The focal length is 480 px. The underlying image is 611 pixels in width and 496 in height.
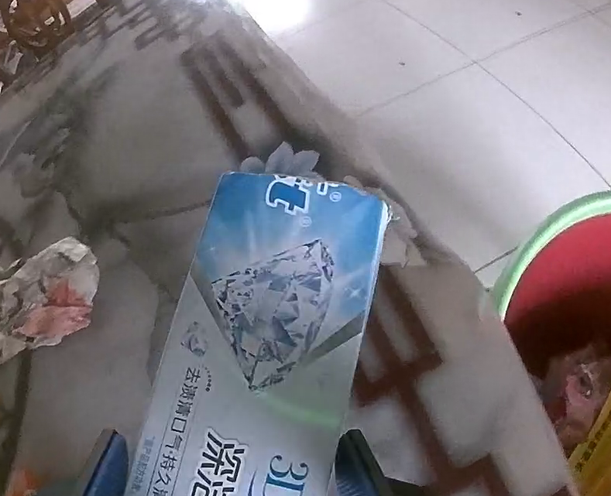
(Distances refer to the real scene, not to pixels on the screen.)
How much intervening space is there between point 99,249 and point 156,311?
3.20 inches

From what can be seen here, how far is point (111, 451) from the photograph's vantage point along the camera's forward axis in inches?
3.68

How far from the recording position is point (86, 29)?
56.6cm

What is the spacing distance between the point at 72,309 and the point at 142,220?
80 mm

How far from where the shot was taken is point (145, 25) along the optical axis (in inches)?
19.11

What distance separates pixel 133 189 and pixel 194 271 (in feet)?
0.763

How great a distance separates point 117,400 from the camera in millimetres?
239

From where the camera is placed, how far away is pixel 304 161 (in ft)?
0.932

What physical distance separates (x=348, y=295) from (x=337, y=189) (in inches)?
1.19

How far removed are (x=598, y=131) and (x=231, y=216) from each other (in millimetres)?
1325

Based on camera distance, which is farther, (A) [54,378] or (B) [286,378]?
(A) [54,378]

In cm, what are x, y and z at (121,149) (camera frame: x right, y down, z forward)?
(-14.5, -8.4, 36.2)

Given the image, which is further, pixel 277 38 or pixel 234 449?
pixel 277 38

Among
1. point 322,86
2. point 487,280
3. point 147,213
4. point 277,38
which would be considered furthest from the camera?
point 277,38

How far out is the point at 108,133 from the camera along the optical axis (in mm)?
384

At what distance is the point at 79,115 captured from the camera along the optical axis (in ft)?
1.398

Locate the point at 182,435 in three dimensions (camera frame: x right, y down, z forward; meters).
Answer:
(-0.028, 0.043, 0.102)

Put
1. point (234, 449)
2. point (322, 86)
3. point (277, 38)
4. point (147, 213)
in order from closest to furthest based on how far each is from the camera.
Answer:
point (234, 449), point (147, 213), point (322, 86), point (277, 38)

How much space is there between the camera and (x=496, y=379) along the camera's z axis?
7.36 inches

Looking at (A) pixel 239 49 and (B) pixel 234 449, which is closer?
(B) pixel 234 449

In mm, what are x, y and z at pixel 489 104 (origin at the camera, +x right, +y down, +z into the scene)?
(536, -425, 1262)

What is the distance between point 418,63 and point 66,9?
1040 millimetres

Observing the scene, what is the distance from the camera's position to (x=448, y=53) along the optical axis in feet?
4.685
